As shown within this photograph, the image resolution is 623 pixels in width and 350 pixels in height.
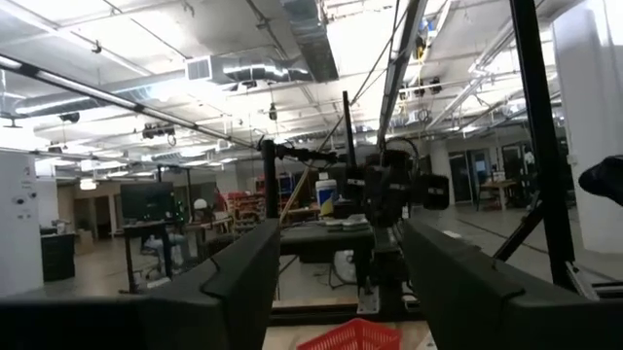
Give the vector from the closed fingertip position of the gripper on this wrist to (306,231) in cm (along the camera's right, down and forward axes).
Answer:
(-4.3, 20.3, 119.0)

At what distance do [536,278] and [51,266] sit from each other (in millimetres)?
5254

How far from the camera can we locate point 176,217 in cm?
379.6

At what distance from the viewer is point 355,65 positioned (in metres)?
3.63

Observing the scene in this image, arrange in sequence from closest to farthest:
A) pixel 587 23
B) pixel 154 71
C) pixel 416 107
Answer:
pixel 587 23
pixel 154 71
pixel 416 107

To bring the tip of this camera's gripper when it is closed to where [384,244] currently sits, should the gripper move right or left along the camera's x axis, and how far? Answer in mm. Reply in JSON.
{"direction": "right", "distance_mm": 147}

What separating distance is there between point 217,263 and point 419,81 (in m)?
4.58

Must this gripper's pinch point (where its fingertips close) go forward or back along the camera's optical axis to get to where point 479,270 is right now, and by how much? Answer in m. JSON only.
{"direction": "back", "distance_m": 0.041}

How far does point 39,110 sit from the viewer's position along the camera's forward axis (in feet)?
12.10

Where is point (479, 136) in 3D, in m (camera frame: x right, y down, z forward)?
(2.384, -0.597, 4.523)

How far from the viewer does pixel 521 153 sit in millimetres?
4464

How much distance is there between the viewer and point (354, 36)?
3106 millimetres

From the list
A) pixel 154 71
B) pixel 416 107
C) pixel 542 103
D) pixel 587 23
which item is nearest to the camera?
pixel 542 103

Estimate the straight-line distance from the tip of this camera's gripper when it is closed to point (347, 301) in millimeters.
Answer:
780

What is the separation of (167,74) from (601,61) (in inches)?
160.78

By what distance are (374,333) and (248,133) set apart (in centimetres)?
453.7

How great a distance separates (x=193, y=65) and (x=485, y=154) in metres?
3.99

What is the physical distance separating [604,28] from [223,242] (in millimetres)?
4259

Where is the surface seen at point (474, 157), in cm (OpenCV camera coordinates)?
(230.2, -28.6, 450.3)

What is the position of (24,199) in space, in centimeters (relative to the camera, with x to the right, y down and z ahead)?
(-333.0, 25.3, 358.5)

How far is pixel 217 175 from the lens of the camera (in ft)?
15.91

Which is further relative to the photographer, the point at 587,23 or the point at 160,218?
the point at 160,218

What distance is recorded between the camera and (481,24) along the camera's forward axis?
10.188 feet

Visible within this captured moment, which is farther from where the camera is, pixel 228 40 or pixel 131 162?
pixel 131 162

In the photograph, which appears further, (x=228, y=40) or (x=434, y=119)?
(x=434, y=119)

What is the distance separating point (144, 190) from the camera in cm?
369.3

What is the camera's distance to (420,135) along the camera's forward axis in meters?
4.60
